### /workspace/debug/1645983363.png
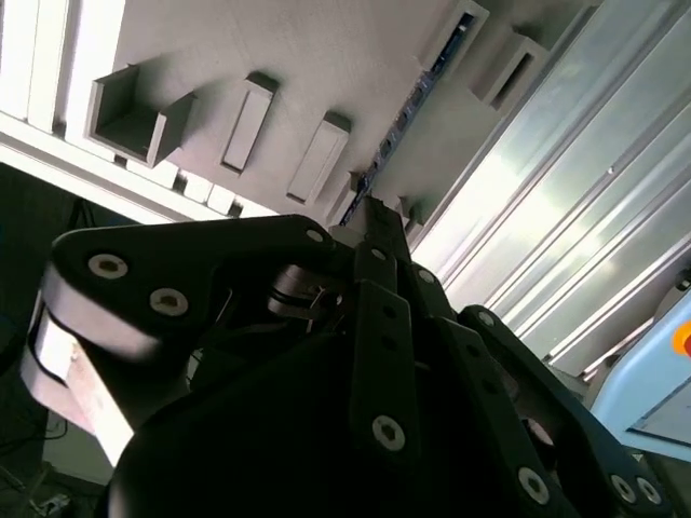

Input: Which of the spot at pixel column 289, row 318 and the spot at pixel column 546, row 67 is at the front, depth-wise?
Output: spot at pixel column 289, row 318
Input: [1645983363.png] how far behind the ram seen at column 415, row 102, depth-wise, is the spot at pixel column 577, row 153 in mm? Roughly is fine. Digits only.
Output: 34
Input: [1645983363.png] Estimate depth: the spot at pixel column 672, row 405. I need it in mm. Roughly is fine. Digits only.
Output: 325
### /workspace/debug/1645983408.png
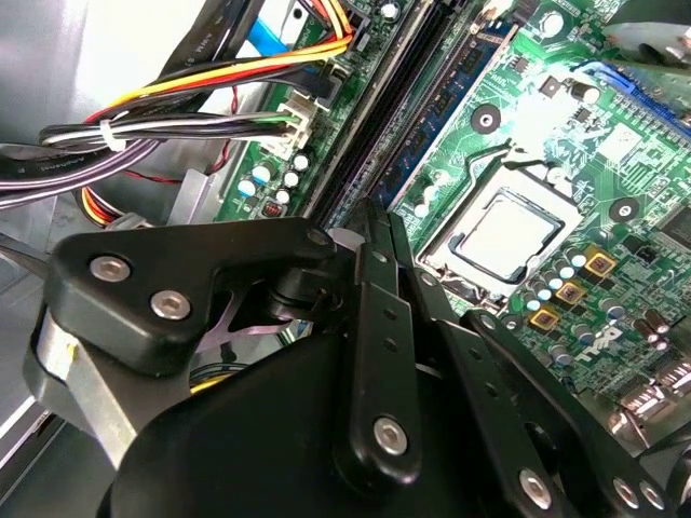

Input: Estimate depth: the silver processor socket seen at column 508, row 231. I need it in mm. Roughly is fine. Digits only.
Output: 190
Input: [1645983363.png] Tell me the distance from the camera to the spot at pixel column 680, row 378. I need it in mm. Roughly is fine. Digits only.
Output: 307
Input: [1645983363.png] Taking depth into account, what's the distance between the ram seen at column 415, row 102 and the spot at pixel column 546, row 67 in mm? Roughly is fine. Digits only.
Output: 78
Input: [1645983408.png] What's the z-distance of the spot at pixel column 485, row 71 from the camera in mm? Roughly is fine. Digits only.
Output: 160
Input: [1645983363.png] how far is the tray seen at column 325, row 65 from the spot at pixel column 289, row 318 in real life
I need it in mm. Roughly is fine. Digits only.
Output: 169
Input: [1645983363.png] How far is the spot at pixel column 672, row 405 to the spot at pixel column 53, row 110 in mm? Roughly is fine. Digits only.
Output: 483
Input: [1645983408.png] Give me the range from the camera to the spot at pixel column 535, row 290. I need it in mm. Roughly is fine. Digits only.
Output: 204
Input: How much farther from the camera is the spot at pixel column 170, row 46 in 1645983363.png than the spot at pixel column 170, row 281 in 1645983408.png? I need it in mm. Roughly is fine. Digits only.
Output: 151
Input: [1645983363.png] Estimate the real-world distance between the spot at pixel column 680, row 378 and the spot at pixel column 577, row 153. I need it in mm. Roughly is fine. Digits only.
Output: 190
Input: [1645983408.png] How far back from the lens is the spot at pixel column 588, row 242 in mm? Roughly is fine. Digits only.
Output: 194
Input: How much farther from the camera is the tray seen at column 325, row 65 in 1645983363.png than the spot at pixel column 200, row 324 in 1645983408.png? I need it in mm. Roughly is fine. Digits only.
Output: 158
